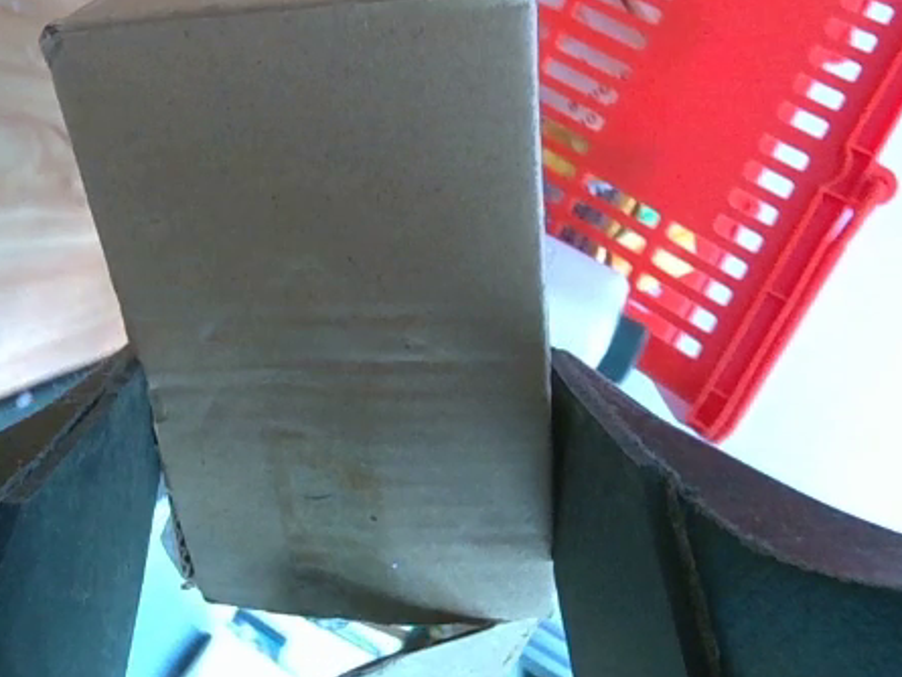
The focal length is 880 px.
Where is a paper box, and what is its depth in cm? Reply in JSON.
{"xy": [292, 80], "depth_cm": 10.2}
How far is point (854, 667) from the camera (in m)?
0.053
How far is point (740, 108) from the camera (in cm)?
44.4
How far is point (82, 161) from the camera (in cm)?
11.1
